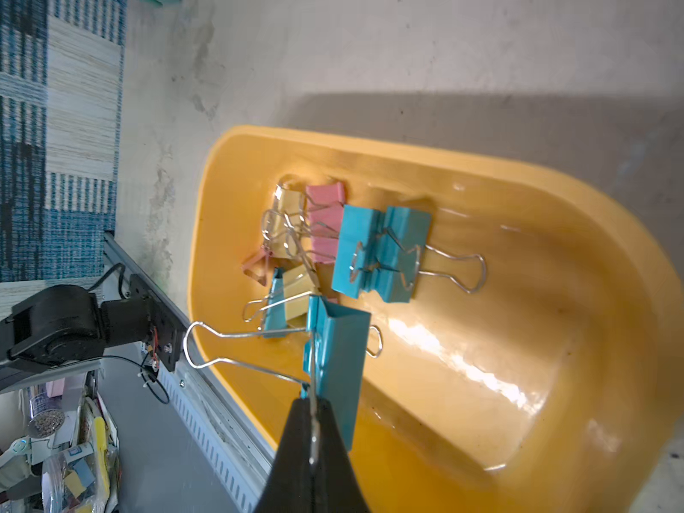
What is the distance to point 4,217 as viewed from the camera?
47.5 cm

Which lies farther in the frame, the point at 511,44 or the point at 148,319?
the point at 148,319

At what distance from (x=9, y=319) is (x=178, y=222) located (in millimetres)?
222

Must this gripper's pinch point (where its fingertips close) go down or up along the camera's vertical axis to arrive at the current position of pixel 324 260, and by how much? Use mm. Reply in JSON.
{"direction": "up", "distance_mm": 48}

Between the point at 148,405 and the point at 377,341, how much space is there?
46.5 centimetres

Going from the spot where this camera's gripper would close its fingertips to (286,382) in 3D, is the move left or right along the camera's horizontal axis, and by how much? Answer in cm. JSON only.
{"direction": "left", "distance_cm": 3.1}

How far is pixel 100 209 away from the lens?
1.927ft

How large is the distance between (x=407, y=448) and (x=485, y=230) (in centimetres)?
12.7

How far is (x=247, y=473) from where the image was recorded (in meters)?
0.288

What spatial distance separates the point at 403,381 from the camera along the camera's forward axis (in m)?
0.187

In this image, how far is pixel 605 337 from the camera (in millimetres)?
129

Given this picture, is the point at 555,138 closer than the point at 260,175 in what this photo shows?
Yes

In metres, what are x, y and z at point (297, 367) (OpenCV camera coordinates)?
(-0.036, 0.082, 0.228)

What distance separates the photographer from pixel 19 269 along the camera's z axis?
510 millimetres

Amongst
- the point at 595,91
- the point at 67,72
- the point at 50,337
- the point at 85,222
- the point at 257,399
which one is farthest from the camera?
the point at 85,222

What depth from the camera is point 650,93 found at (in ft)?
0.412

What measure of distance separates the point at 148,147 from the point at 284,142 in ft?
1.335

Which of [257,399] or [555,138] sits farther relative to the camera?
[257,399]

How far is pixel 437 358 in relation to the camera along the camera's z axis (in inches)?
6.88

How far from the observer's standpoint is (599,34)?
13.3cm

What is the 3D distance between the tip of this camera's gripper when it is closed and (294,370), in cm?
13.6

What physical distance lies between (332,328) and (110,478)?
75.7cm

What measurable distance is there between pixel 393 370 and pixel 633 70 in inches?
6.76

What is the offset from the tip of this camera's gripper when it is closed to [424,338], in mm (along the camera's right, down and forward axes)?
(58, -4, 84)

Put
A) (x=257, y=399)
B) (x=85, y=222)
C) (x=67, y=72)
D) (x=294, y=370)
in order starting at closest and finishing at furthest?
(x=257, y=399)
(x=294, y=370)
(x=67, y=72)
(x=85, y=222)

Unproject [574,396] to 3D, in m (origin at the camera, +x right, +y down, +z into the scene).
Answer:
(0.099, 0.056, 0.136)

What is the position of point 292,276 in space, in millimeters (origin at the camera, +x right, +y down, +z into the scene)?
(-39, 14, 217)
